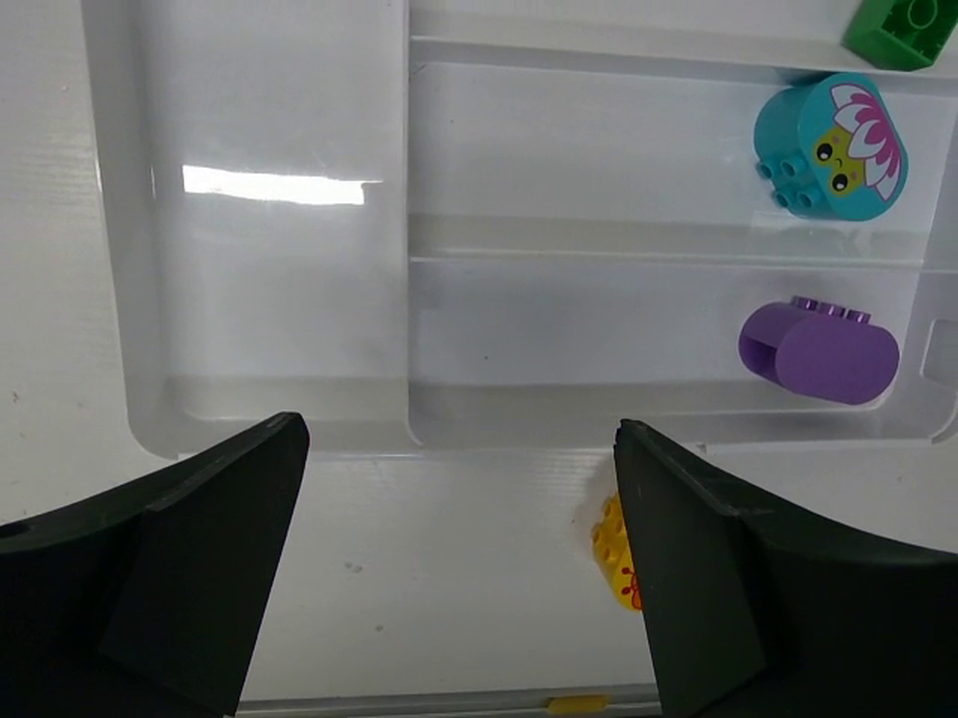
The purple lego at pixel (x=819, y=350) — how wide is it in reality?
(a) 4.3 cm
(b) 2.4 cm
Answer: (a)
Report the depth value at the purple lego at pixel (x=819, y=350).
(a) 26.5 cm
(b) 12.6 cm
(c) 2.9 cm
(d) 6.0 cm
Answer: (a)
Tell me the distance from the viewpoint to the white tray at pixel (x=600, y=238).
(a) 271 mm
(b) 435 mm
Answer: (a)
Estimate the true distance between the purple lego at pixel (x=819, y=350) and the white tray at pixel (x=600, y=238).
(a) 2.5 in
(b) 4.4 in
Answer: (b)
